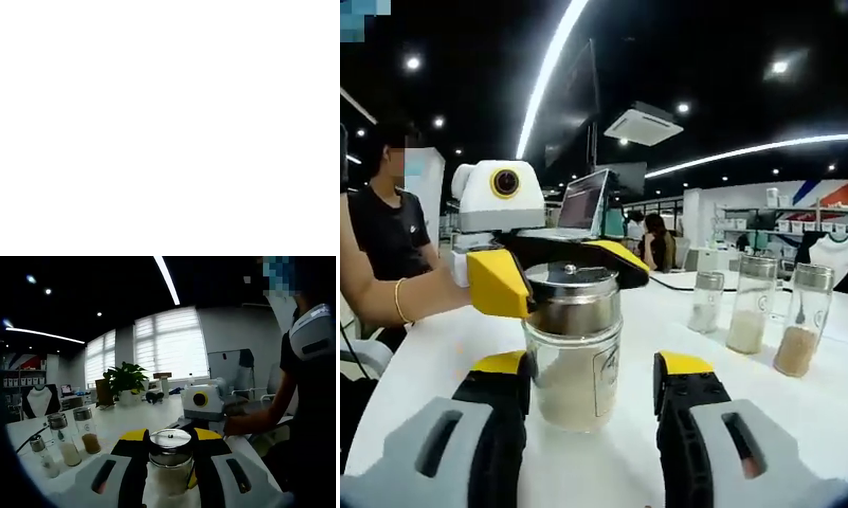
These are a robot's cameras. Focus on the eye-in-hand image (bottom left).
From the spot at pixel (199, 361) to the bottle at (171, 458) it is 2.33 meters.
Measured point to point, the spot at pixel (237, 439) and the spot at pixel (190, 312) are 2.75 meters apart.
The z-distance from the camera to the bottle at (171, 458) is 0.08 meters.
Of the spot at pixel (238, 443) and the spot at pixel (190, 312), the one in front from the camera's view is the spot at pixel (238, 443).
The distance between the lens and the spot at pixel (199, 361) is 2.28 meters.
